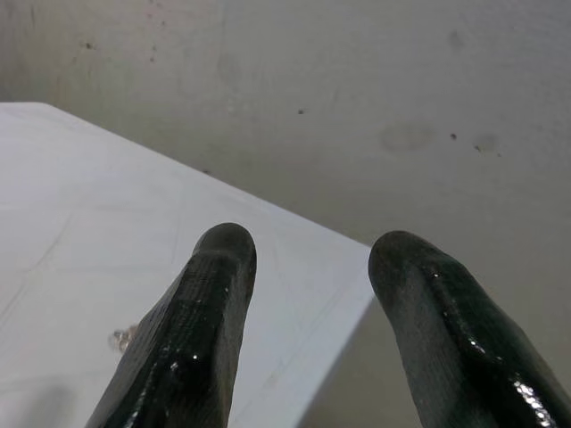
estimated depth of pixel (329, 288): 347 mm
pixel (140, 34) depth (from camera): 772 mm
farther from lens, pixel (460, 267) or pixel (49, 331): pixel (49, 331)
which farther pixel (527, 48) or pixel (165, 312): pixel (527, 48)
